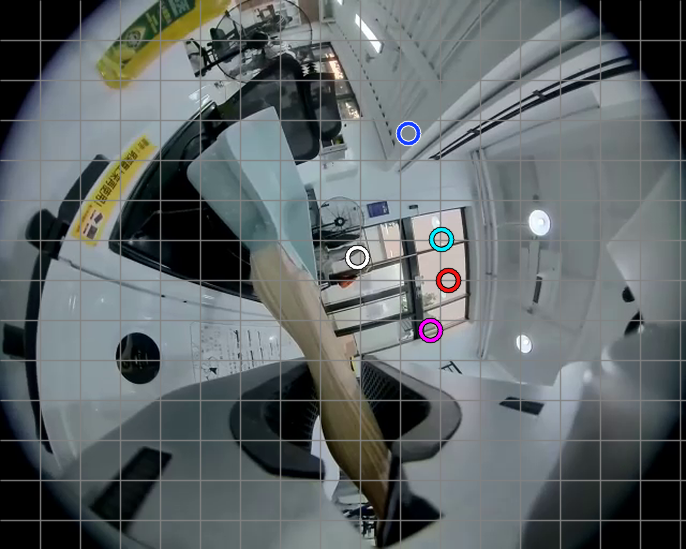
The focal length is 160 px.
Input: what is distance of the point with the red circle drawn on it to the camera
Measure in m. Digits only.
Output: 4.21
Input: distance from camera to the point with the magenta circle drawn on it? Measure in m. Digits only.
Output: 4.60
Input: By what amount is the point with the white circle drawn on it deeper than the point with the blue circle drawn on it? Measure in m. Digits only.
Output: 1.91
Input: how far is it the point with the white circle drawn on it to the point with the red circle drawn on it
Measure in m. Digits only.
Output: 2.78
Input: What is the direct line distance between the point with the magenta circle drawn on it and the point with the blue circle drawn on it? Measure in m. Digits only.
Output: 5.06
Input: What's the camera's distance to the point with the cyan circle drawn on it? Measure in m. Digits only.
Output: 3.89
